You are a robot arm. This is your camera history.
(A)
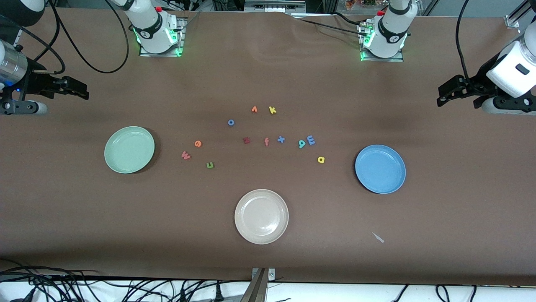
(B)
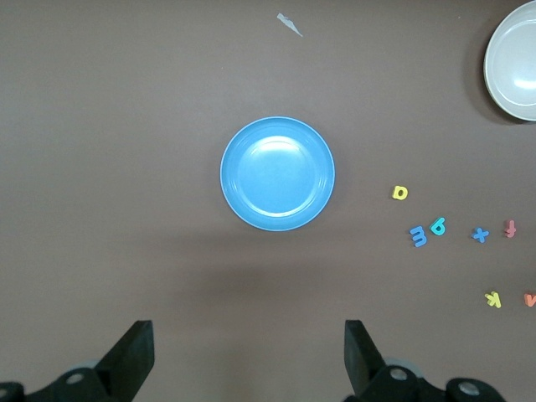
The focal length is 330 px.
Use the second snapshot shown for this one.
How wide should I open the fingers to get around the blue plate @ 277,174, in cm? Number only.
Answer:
19.9
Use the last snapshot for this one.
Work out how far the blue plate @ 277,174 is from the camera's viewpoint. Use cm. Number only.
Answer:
57.6
